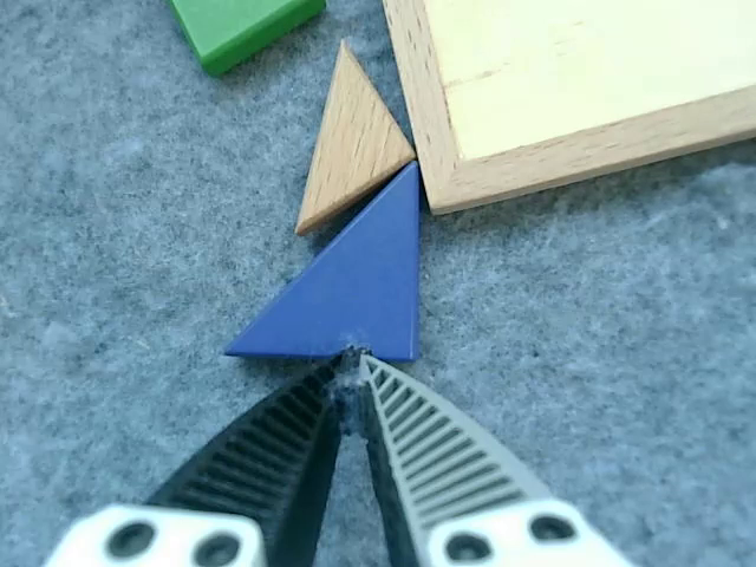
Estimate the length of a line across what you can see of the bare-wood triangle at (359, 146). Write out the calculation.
Actual size: about 2.3 cm
Opposite edges: (318, 136), (413, 159)
Size in the image = sqrt((413 - 318)^2 + (159 - 136)^2) = 98 px
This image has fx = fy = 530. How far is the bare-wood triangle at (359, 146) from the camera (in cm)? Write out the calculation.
Distance from the camera = focal length * actual size / size in the image = 530 * 2.3 / 98 = 12.4 cm
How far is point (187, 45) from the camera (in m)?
0.14
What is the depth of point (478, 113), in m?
0.13
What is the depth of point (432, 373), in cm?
12.8
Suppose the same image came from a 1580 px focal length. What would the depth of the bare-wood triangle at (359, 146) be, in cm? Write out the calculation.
Distance from the camera = focal length * actual size / size in the image = 1580 * 2.3 / 98 = 37.1 cm
